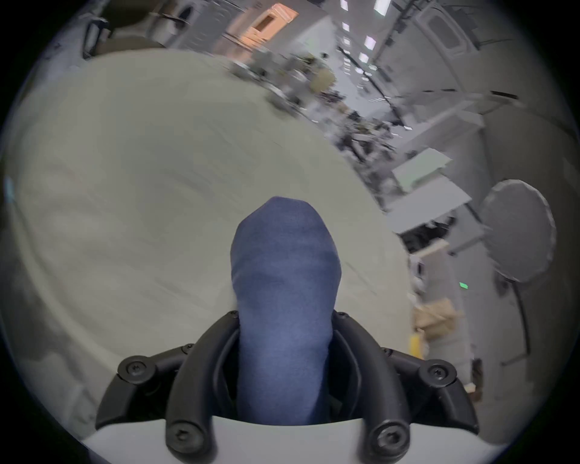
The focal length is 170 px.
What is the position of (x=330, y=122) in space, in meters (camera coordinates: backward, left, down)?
(-4.367, -1.209, -3.296)

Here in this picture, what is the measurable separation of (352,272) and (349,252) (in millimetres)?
61

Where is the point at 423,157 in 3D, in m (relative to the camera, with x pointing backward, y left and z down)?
(-3.365, -3.551, -1.988)

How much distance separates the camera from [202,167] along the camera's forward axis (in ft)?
0.819

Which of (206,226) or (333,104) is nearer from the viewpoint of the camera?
(206,226)

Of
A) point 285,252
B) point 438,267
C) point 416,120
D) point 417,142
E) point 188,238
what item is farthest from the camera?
point 416,120

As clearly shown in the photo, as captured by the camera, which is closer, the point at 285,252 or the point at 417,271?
the point at 285,252

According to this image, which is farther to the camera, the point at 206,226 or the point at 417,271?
the point at 417,271

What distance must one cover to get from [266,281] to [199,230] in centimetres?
16.5

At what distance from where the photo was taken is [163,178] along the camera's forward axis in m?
0.195

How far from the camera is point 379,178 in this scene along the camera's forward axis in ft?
16.137

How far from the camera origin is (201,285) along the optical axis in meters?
0.185

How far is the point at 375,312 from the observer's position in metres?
0.461

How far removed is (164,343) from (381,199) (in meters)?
4.814

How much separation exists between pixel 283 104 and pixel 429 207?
129.45 inches

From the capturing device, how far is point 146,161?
180 mm

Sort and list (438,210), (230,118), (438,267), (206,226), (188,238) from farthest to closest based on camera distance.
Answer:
(438,210) > (438,267) > (230,118) > (206,226) > (188,238)

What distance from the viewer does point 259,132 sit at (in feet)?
1.371

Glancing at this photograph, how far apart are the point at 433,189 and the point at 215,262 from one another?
13.582 ft

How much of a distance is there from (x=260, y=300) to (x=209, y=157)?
27.9 centimetres

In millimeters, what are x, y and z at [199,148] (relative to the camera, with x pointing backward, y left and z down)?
(-259, 163, -152)

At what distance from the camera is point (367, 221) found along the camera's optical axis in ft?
2.438

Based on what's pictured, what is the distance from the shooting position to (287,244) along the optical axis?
9.9 centimetres
